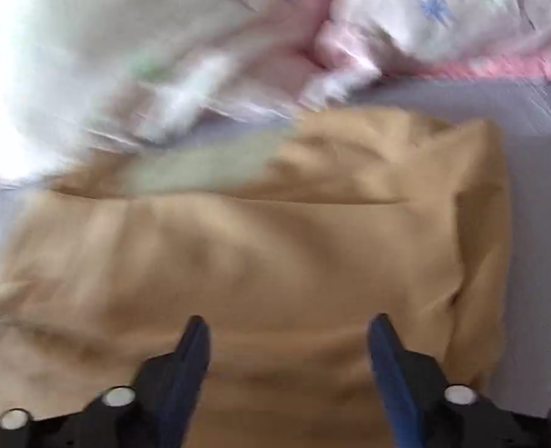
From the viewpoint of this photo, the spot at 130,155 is 15.0 inches away.
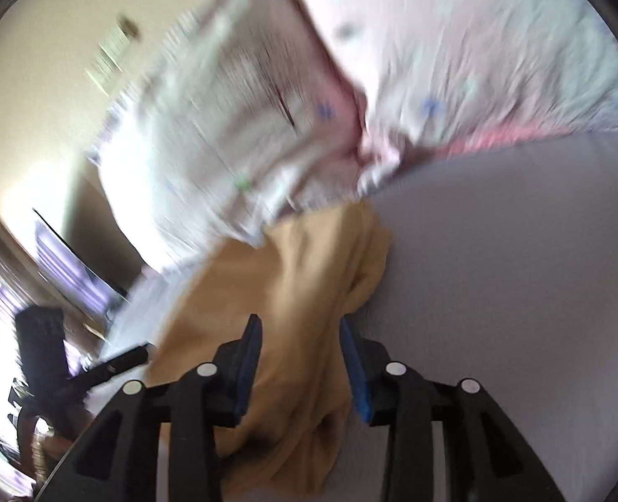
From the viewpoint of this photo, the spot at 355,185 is 11.8 inches away.
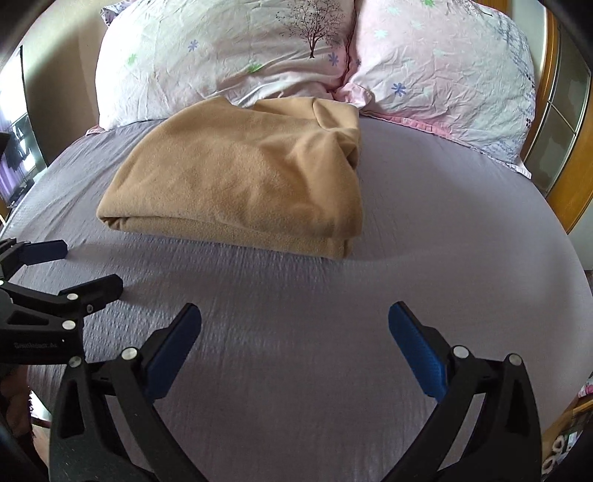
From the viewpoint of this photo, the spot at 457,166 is 11.4 inches away.
